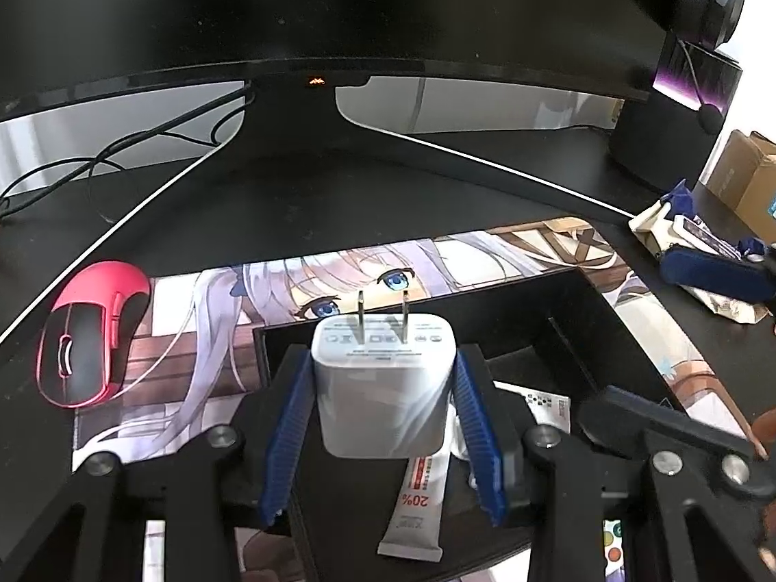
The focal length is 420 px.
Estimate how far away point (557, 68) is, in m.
0.27
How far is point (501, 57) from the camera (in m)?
0.26
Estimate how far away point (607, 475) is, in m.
0.07
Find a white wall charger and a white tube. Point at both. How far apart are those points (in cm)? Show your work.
White wall charger: pixel (381, 368), depth ≈ 11.0 cm
White tube: pixel (411, 535), depth ≈ 15.9 cm
Offset in the image plane ≈ 9.9 cm
Depth offset = 15.9 - 11.0 = 4.9 cm
Distance = √(offset in the image plane² + depth offset²) = √(9.9² + 4.9²) = 11.0 cm
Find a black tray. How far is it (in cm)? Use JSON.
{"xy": [544, 331], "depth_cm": 24.5}
